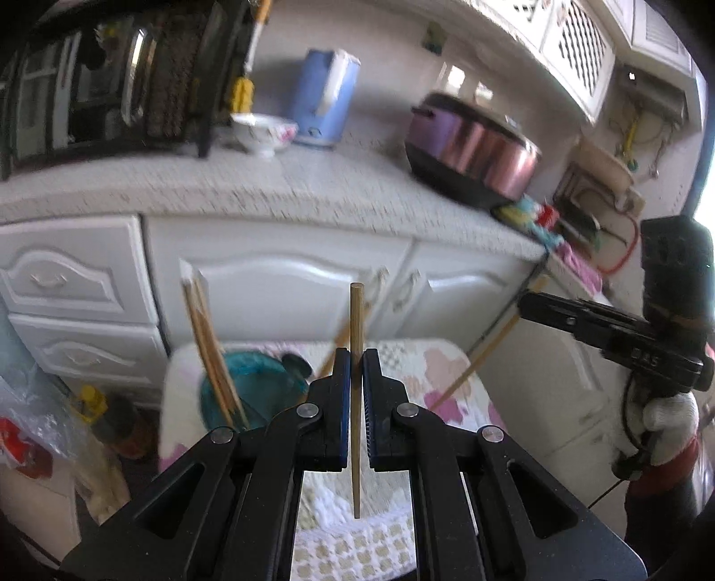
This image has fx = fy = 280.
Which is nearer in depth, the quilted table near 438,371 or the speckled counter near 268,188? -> the speckled counter
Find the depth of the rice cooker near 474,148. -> ~47.0 centimetres
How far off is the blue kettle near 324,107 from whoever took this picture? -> ~47.6 centimetres
